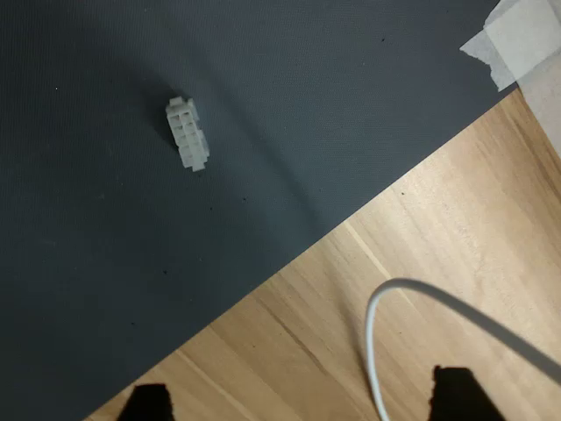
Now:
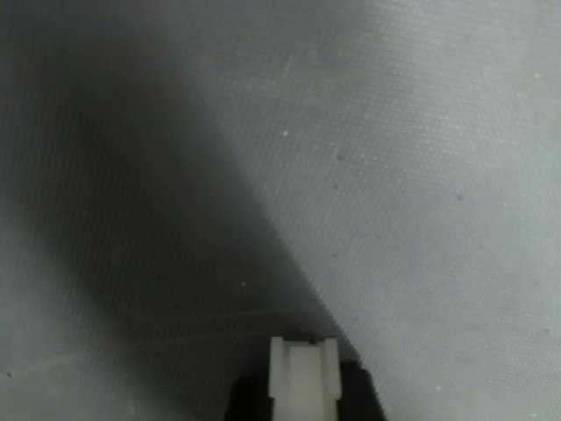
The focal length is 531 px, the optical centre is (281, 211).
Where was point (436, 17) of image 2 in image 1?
out of view
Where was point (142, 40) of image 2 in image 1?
out of view
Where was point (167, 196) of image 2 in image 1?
[101, 45]
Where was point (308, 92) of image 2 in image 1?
out of view
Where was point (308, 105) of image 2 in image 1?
out of view
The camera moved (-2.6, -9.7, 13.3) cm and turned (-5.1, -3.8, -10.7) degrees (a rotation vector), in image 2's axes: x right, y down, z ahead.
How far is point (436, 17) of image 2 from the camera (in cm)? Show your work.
In image 1: out of view, so can't triangulate
Depth by eye ≈ 7.5 cm
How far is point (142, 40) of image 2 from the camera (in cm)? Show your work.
In image 1: out of view, so can't triangulate
Depth by eye ≈ 7.6 cm
